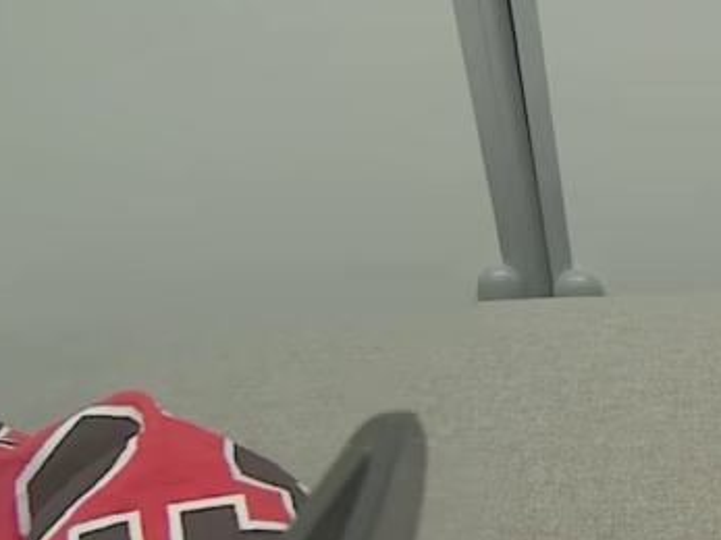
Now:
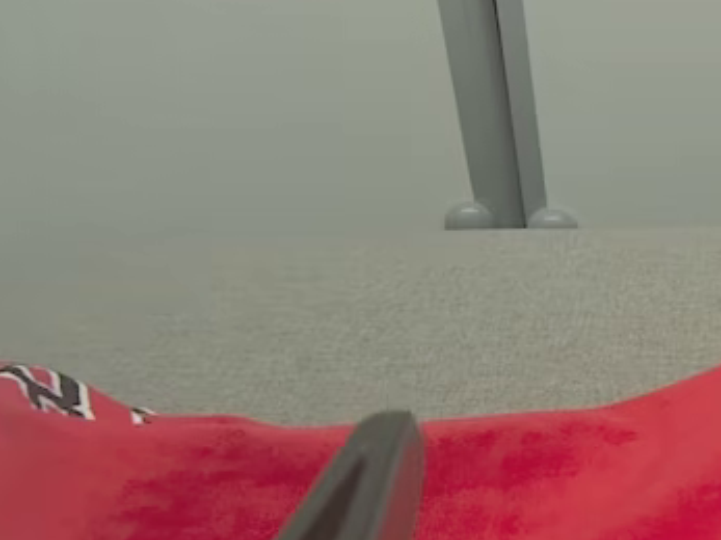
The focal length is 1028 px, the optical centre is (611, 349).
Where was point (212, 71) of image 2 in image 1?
[258, 151]
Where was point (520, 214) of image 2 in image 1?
[547, 278]
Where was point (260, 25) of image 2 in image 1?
[302, 109]
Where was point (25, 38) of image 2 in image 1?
[83, 125]
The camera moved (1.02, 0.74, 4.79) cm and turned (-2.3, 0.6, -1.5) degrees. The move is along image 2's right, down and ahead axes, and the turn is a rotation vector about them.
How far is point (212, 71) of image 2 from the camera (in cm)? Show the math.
Same point in image 1: (258, 151)
Lens distortion: small
Corrected for the turn = (258, 151) rotated by (2.3, -0.6, 1.5) degrees = (249, 98)
Parallax in x = 249 - 212 = 37 px
Pixels from centre = 249 - 611 = -362 px
Depth = (focal length × move right - pixels from centre × move ahead) / parallax = (1028 × 1.02 - (-362) × 4.79) / 37 = (1048.56 - (-1733.98)) / 37 = 2782.54 / 37 = 75.2 cm
